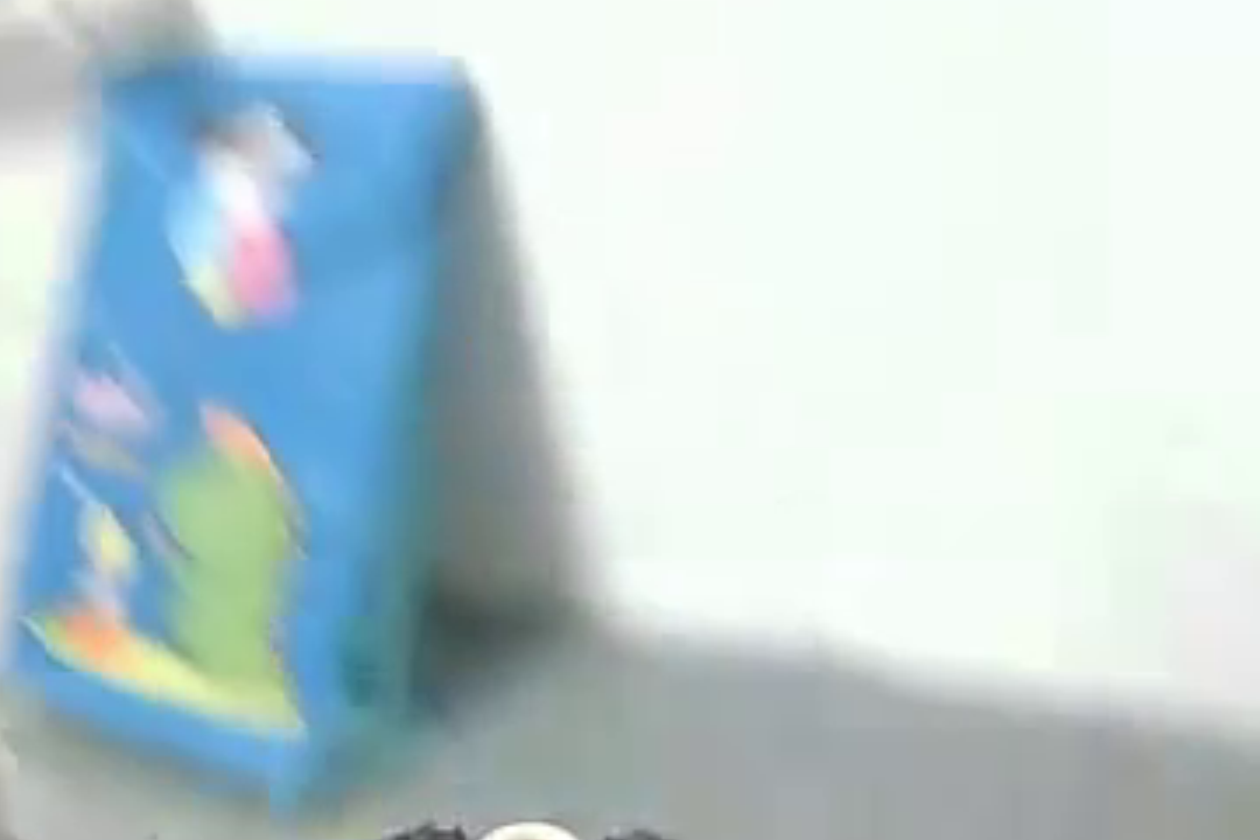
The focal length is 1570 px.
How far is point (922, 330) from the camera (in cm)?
52.3
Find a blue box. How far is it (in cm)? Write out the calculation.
Pixel: (274, 421)
Opposite edges: (197, 762), (276, 56)
Size in the image = √((276 - 197)² + (762 - 56)²) = 710 px
Actual size ≈ 27.4 cm
Depth = focal length · actual size / size in the image = 1570 · 27.4 / 710 = 60.6 cm
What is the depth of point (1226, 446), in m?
0.483
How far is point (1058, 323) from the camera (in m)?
0.496
